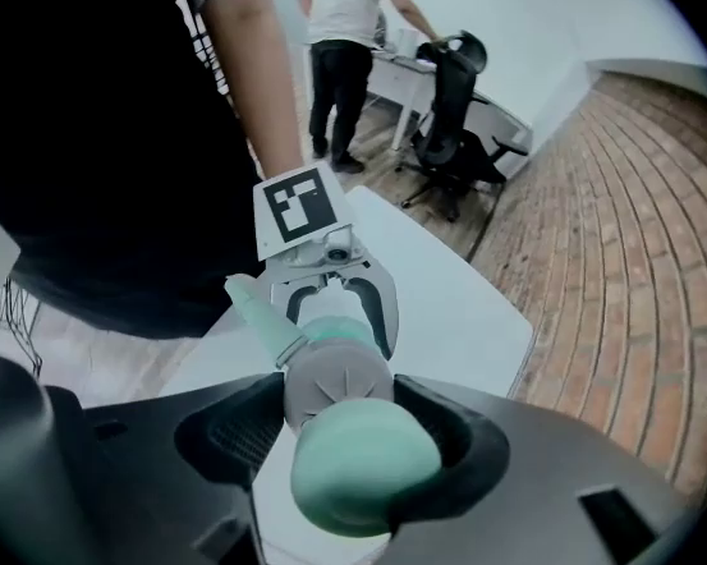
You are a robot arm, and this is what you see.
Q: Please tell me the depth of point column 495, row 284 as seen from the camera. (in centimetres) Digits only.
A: 72
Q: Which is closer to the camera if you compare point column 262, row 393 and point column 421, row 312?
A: point column 262, row 393
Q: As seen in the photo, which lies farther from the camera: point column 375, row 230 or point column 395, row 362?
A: point column 375, row 230
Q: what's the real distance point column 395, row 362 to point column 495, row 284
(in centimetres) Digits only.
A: 65
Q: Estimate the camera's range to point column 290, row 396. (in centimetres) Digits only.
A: 10
